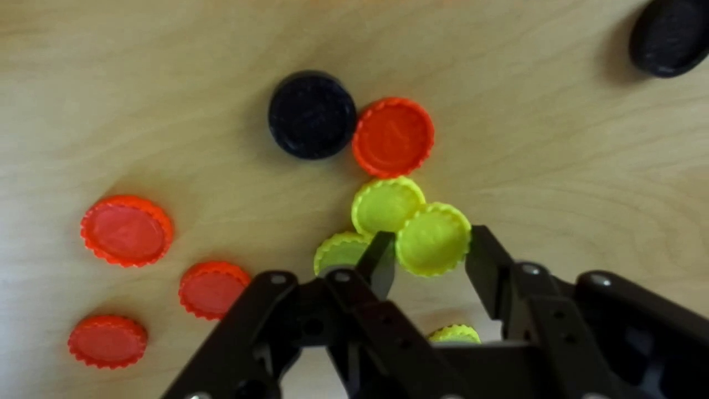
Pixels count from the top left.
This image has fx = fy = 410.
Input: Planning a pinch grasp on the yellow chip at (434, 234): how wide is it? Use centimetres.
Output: 2.9 cm.
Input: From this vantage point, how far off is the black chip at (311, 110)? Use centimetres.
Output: 14.5 cm.
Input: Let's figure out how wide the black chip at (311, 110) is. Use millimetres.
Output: 31 mm.
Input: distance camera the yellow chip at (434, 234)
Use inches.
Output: 6.7 in.
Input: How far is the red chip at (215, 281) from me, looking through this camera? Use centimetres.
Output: 18.3 cm.
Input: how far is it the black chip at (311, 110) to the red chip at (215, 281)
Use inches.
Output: 3.6 in.
